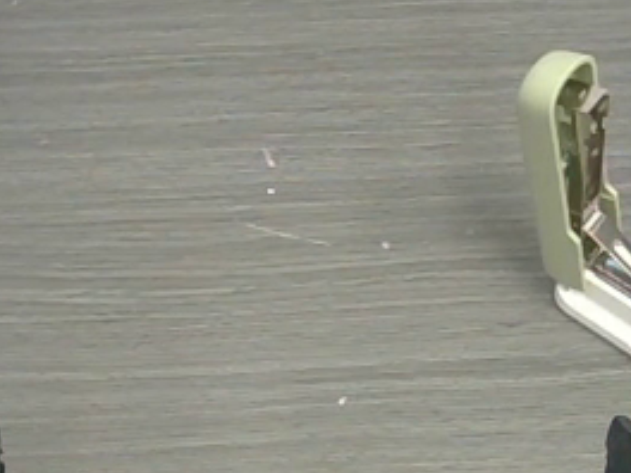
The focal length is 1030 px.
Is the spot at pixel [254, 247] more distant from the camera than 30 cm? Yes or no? yes
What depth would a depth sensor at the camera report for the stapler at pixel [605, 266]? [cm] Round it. 39 cm
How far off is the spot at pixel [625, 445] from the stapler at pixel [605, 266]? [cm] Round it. 26 cm
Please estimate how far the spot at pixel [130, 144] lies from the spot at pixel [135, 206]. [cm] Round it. 3 cm
